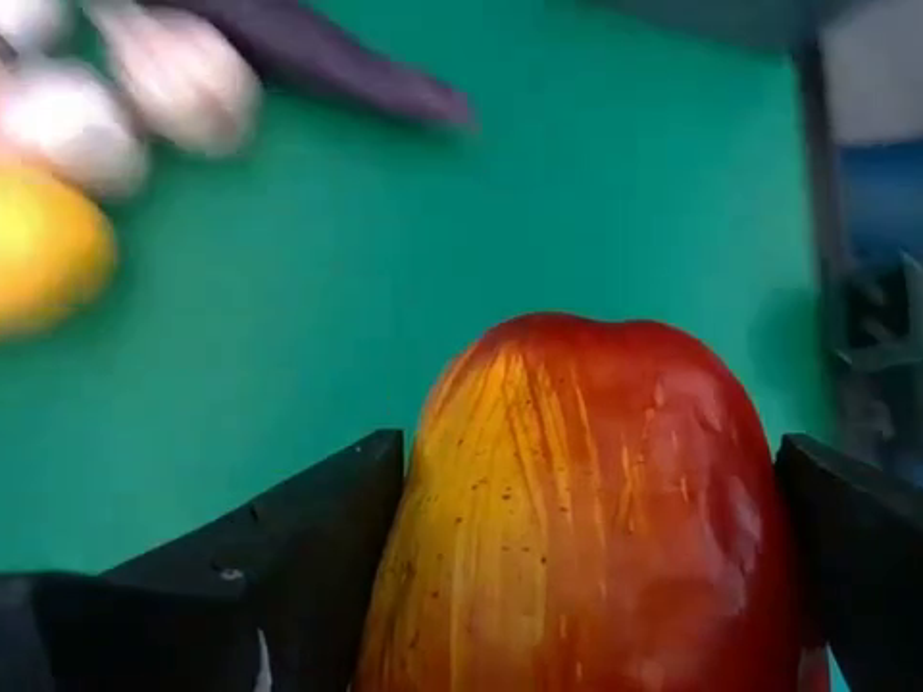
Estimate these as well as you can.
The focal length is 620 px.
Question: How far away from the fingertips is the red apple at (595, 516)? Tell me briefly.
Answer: The red apple at (595, 516) lies roughly 2.9 cm from the fingertips.

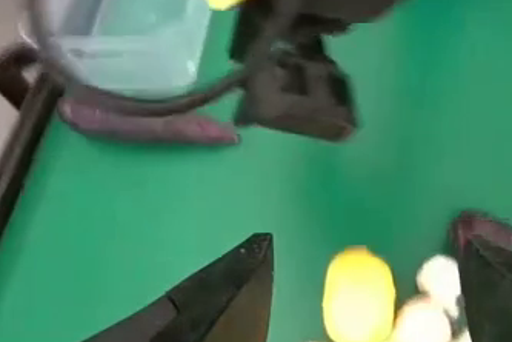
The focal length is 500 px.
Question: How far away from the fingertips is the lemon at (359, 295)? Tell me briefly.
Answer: The lemon at (359, 295) lies roughly 24.0 cm from the fingertips.

